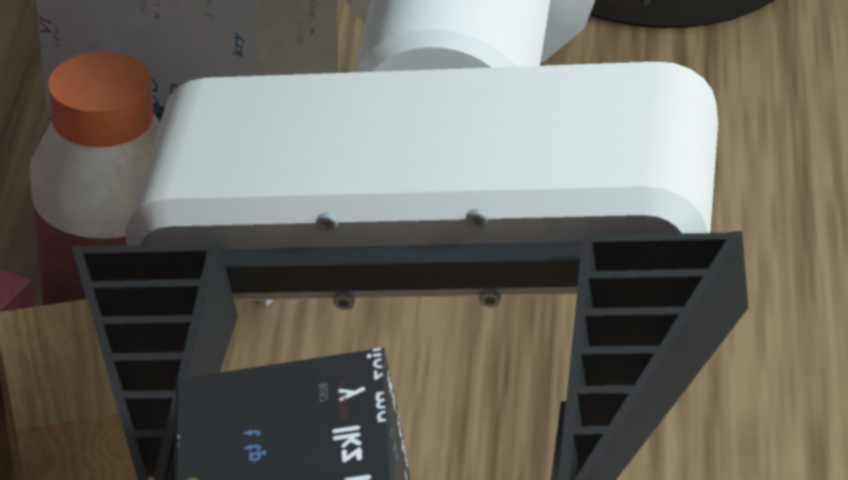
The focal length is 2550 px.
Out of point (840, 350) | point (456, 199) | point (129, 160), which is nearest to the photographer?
point (456, 199)

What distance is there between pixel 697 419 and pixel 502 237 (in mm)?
234

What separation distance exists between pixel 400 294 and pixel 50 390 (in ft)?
0.549

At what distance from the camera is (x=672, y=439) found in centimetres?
77.7

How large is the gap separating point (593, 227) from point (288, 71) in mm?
233

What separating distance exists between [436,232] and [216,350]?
0.056 meters

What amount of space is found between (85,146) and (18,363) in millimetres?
68

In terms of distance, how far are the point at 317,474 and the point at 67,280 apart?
0.923 ft

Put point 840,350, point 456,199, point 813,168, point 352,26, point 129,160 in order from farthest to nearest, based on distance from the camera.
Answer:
1. point 352,26
2. point 813,168
3. point 840,350
4. point 129,160
5. point 456,199

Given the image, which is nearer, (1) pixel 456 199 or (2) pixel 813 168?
(1) pixel 456 199

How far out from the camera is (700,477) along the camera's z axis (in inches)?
30.08

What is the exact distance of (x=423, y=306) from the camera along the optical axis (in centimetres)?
82.3

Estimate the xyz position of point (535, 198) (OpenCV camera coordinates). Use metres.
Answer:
(0.025, -0.009, 0.561)

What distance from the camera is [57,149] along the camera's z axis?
74.8 centimetres

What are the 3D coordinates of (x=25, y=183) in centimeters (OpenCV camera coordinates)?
(-13.6, -1.9, 86.9)

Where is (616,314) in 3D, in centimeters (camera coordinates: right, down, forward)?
(4.1, 1.6, 53.7)

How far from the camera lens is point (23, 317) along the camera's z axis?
738 millimetres

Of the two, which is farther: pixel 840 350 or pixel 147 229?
pixel 840 350

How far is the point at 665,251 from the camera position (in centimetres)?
55.2

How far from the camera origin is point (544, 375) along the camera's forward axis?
79.8 centimetres

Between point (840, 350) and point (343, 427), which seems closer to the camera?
point (343, 427)

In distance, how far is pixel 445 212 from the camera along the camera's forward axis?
0.565 metres

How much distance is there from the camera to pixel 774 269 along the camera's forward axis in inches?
33.10
